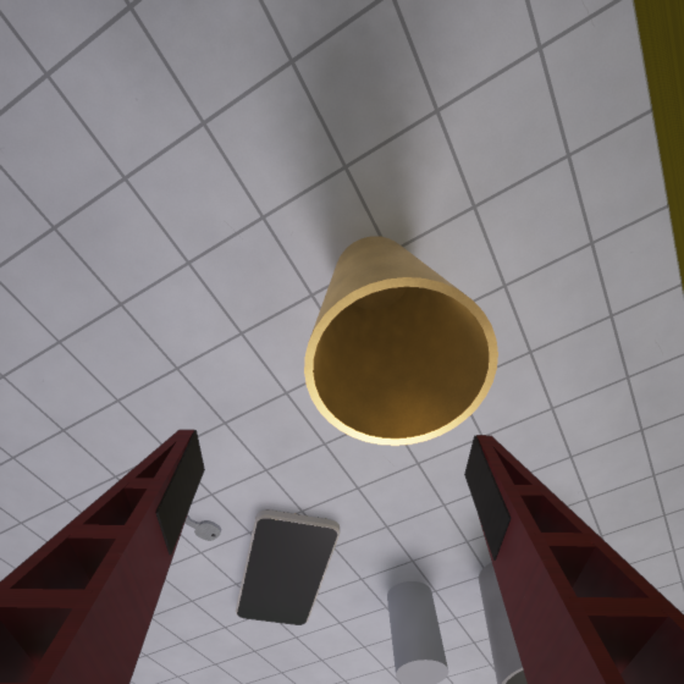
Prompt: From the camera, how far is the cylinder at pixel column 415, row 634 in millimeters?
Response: It's 329mm away.

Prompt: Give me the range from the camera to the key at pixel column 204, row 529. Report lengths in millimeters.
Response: Looks like 329mm.

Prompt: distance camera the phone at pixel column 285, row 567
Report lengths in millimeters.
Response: About 344mm.

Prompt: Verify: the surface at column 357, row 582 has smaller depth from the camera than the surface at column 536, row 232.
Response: No

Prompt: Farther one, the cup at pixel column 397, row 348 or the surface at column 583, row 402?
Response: the surface at column 583, row 402

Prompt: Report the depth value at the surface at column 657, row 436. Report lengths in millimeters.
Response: Close to 293mm.

